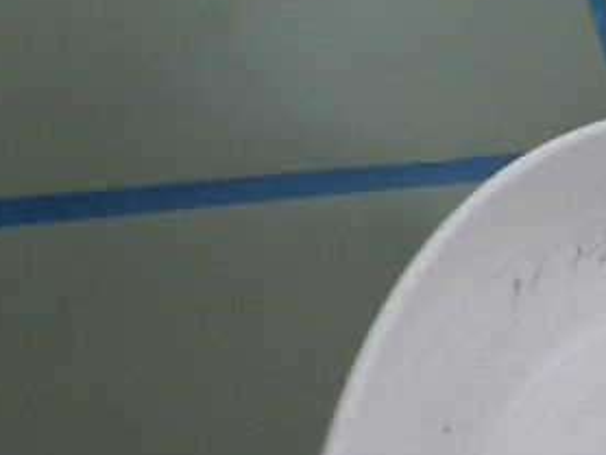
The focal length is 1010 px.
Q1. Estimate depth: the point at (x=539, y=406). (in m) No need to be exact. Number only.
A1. 0.22

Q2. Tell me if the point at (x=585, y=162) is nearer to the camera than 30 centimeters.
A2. yep

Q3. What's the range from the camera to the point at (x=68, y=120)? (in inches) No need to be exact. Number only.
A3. 12

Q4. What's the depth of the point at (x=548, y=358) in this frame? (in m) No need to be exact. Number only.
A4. 0.23

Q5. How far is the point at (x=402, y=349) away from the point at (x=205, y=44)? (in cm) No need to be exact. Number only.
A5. 17

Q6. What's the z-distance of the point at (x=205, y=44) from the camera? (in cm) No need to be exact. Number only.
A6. 34

